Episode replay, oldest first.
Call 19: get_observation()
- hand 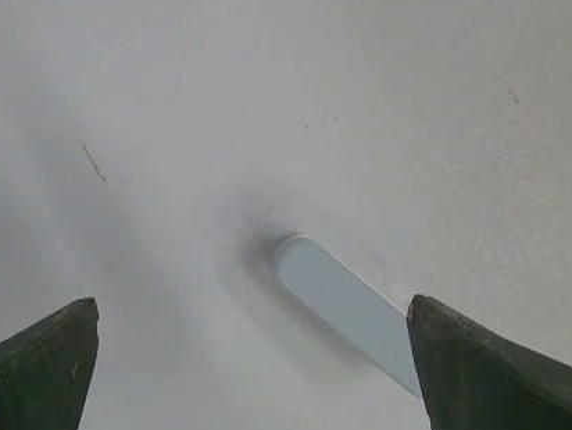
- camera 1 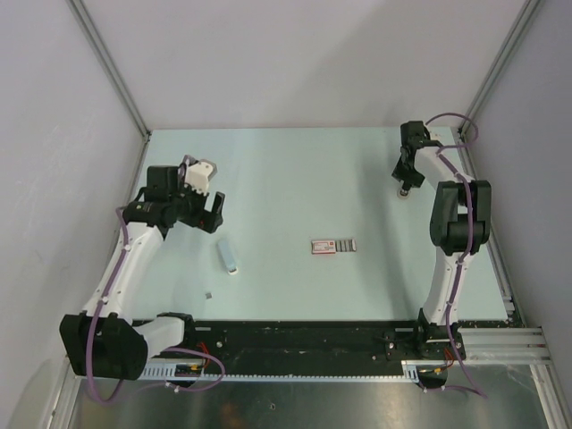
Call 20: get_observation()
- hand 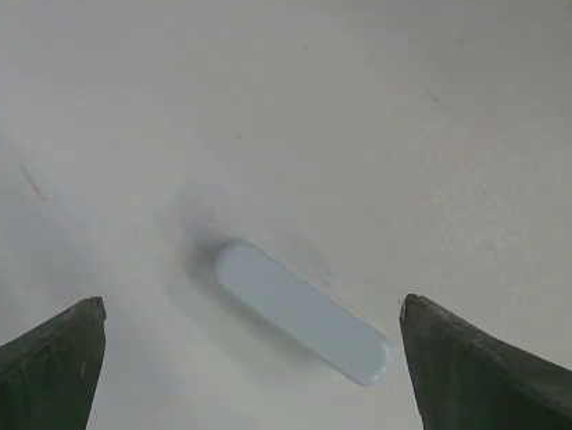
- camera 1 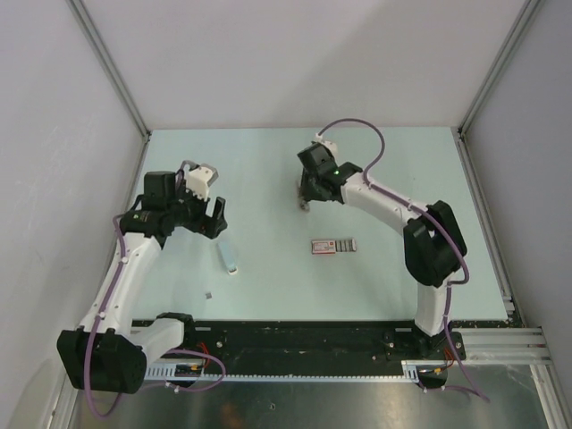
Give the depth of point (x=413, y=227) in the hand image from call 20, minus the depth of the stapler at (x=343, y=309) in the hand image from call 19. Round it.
6 centimeters
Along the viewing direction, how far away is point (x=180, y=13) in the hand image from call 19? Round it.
30 centimeters
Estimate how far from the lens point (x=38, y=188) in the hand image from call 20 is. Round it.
30 centimeters
